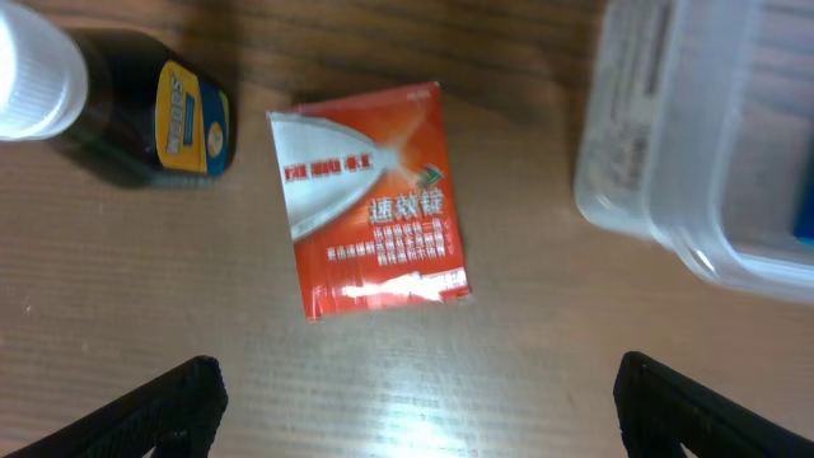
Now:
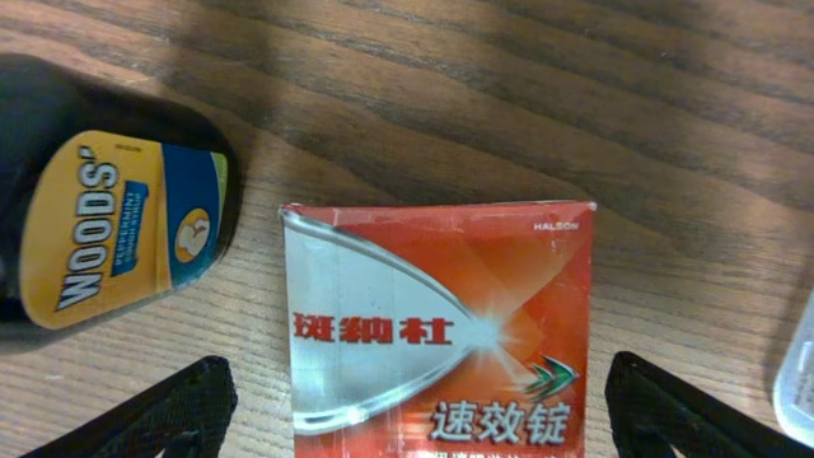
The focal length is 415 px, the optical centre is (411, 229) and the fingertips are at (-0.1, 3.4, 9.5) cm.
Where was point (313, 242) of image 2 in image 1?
[289, 125]
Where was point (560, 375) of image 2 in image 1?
[432, 173]
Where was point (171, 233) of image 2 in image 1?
[205, 132]
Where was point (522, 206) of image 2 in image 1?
[399, 88]
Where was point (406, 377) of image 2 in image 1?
[350, 189]
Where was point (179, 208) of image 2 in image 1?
[208, 118]
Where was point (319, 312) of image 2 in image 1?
[298, 163]
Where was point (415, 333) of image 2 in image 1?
[352, 164]
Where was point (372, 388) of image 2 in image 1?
[333, 199]
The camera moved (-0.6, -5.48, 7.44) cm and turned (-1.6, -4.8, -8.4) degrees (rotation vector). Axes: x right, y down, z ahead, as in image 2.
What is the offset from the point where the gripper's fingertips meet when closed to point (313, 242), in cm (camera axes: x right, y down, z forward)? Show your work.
In image 1: (289, 125)
Lens distortion: small
With the camera's turn undone = (289, 125) rotated by (1.6, 4.8, 8.4) degrees = (342, 101)
Shift in y = 101 - 242 = -141 px
Pixels from centre = 101 - 229 = -128 px
Depth = (focal length × move down - pixels from centre × move ahead) / shift = (415 × (-5.48) - (-128) × 7.44) / (-141) = (-2274.2 - (-952.32)) / (-141) = -1321.88 / (-141) = 9.4 cm
Right of the camera = (x - centre x) × depth / focal length = (313 - 411) × 9.4 / 415 = -2.2 cm
Down from the camera = (y - centre y) × depth / focal length = (242 - 229) × 9.4 / 415 = 0.3 cm
From the fingertips = (right, down, depth) - fingertips = (-2.2, 0.3, 9.4) - (-0.1, 3.4, 9.5) = (-2.1, -3.1, -0.1) cm
Is that point where the fingertips would close? no
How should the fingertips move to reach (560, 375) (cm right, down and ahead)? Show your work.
In image 1: (432, 173)
Lens distortion: small
With the camera's turn undone = (432, 173) rotated by (1.6, 4.8, 8.4) degrees = (476, 167)
Shift in y = 167 - 375 = -208 px
Pixels from centre = 167 - 229 = -62 px
Depth = (focal length × move down - pixels from centre × move ahead) / shift = (415 × (-5.48) - (-62) × 7.44) / (-208) = (-2274.2 - (-461.28)) / (-208) = -1812.92 / (-208) = 8.7 cm
Right of the camera = (x - centre x) × depth / focal length = (560 - 411) × 8.7 / 415 = 3.1 cm
Down from the camera = (y - centre y) × depth / focal length = (375 - 229) × 8.7 / 415 = 3.1 cm
From the fingertips = (right, down, depth) - fingertips = (3.1, 3.1, 8.7) - (-0.1, 3.4, 9.5) = (3.2, -0.3, -0.8) cm
Is that point where the fingertips would close? maybe
